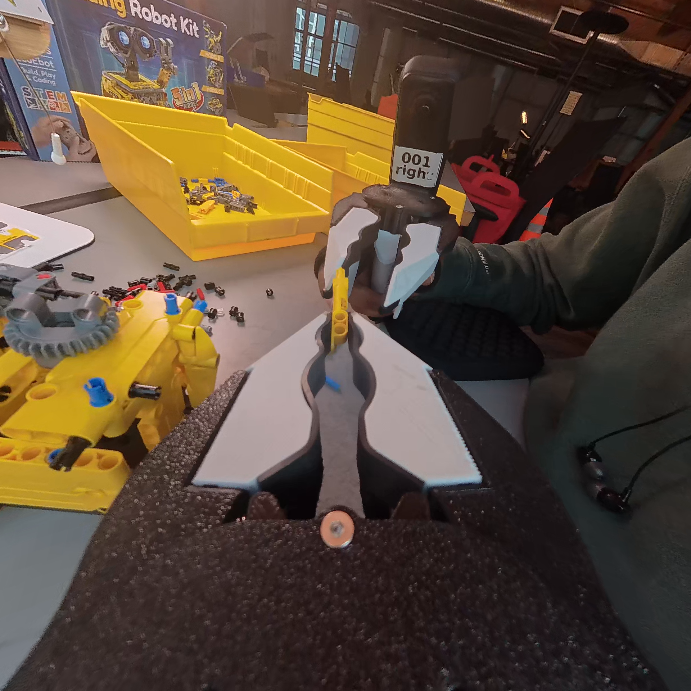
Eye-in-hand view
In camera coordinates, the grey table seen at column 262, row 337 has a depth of 27.1 centimetres.
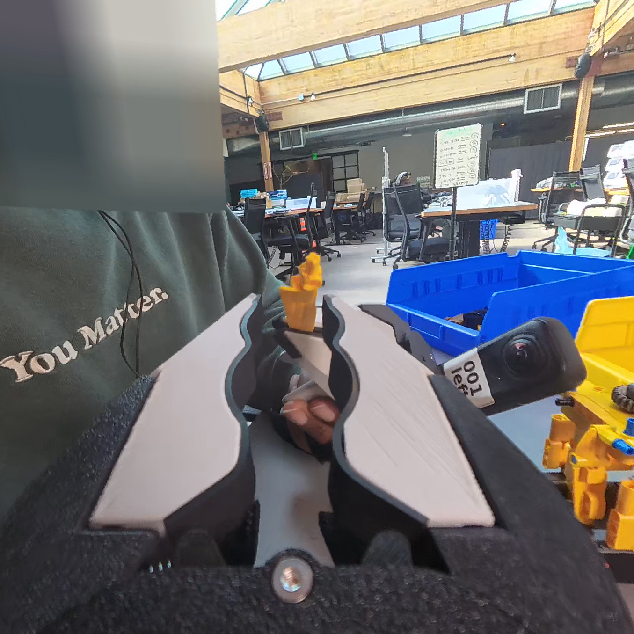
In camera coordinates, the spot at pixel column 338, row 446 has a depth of 7.5 centimetres.
